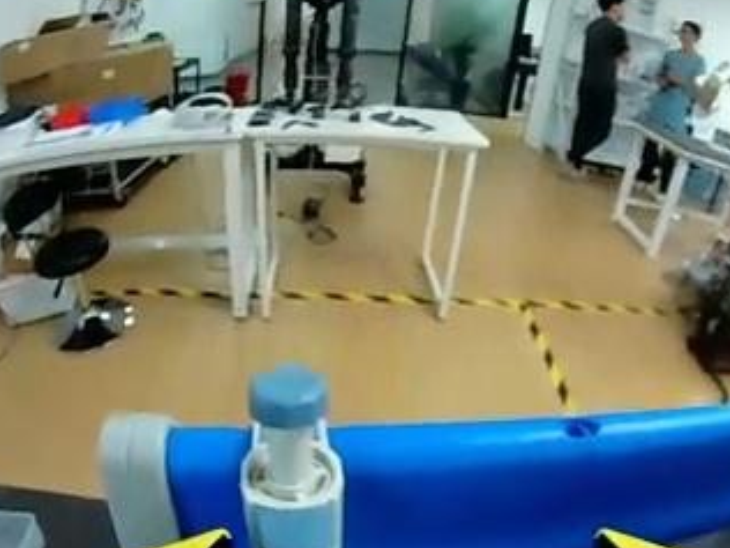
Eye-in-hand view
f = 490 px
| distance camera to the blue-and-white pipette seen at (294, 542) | 0.10 metres |
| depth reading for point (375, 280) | 2.19 metres |
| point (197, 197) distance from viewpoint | 2.94 metres |
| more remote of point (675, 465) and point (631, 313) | point (631, 313) |
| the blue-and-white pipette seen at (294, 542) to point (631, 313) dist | 2.40 metres |
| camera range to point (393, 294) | 2.10 metres |
